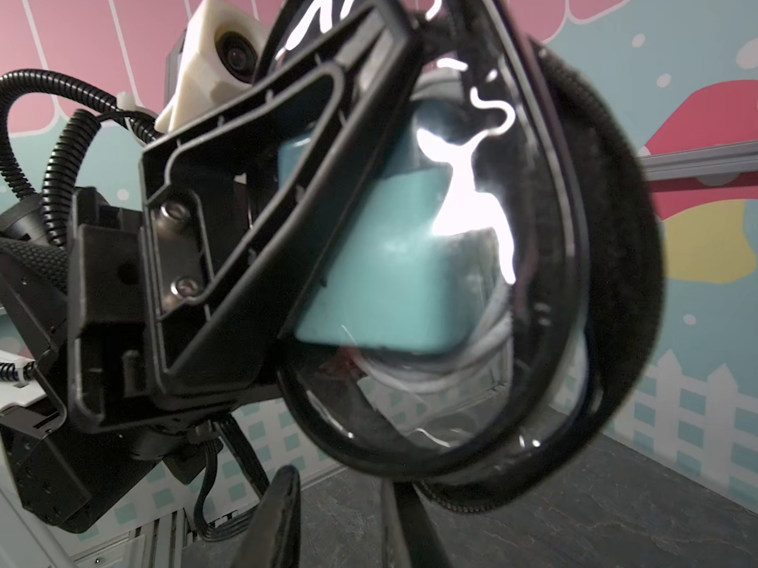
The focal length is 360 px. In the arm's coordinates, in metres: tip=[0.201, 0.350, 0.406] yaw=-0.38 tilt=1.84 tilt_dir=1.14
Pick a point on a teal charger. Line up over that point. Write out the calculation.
Teal charger: pixel (387, 276)
Spot straight below the gripper: (337, 493)
Error right in the picture ≈ 0.020 m
Error up in the picture ≈ -0.013 m (measured parallel to the ground, though from here the point appears above the landing spot)
Picture right, in the arm's axes = (cos(yaw), sin(yaw)) = (cos(-0.38), sin(-0.38)) = (0.929, -0.371)
Picture up, in the arm's axes = (-sin(yaw), cos(yaw)) = (0.371, 0.929)
Move = error right × picture right + error up × picture up = 0.020 × (0.929, -0.371) + (-0.013) × (0.371, 0.929) = (0.014, -0.019) m
Goal = tip + move = (0.201, 0.350) + (0.014, -0.019) = (0.215, 0.331) m
Length of the move = √(0.014² + (-0.019)²) = 0.024 m
Lined up already (within 0.02 m)? 0.024 ≥ 0.02, so no
